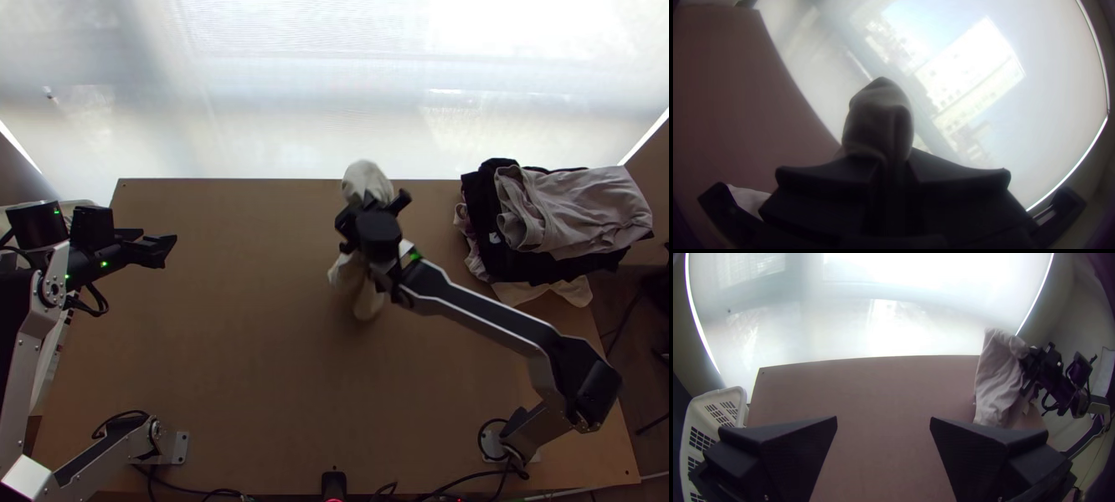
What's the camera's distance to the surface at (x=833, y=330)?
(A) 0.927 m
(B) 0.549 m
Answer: B
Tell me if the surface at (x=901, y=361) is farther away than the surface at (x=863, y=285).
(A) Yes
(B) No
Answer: A
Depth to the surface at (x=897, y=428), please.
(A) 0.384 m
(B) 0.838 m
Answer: A
